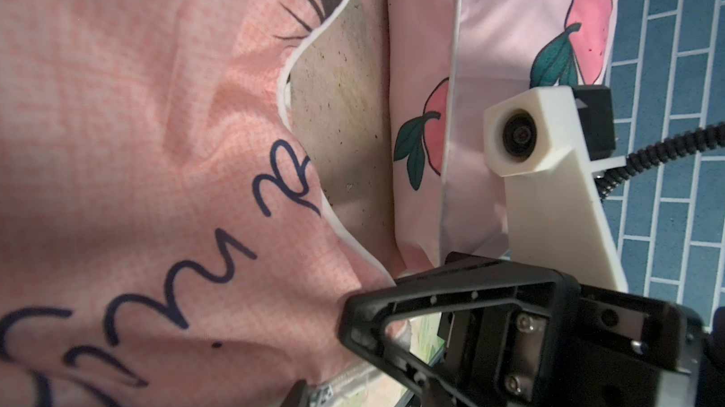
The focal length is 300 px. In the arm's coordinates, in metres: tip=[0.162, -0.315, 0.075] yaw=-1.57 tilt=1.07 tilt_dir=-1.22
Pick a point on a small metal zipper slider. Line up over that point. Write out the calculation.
Small metal zipper slider: pixel (320, 396)
Going straight down, the gripper lands at: (351, 360)
Gap right in the picture ≈ -0.006 m
Gap up in the picture ≈ -0.012 m
Picture right, in the arm's axes = (cos(yaw), sin(yaw)) = (cos(-1.57), sin(-1.57)) = (0.001, -1.000)
Picture up, in the arm's axes = (-sin(yaw), cos(yaw)) = (1.000, 0.001)
Move = gap right · picture right + gap up · picture up = -0.006 · (0.001, -1.000) + (-0.012) · (1.000, 0.001) = (-0.012, 0.006) m
New position = tip + move = (0.162, -0.315) + (-0.012, 0.006) = (0.150, -0.309) m
Length of the move = √((-0.012)² + 0.006²) = 0.013 m
Lined up to begin with (within 0.02 m)? 0.013 < 0.02, so yes
